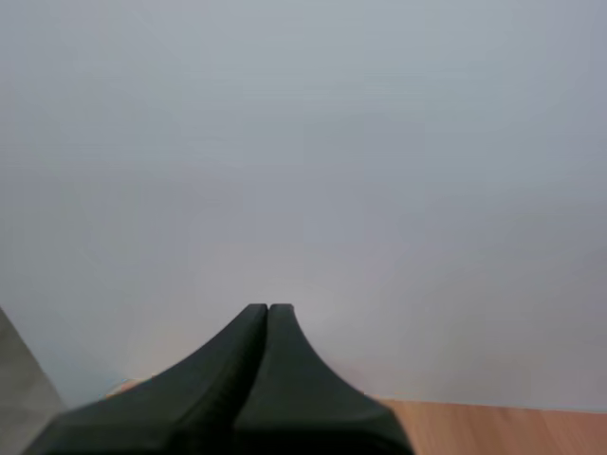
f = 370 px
Tell me if the spot at (93, 279) is farther away than the spot at (107, 149).
yep

Who's closer to the camera, the spot at (250, 84) or the spot at (276, 296)?
the spot at (250, 84)

Camera distance of the spot at (240, 63) in centimetres?
approximately 31.1 cm

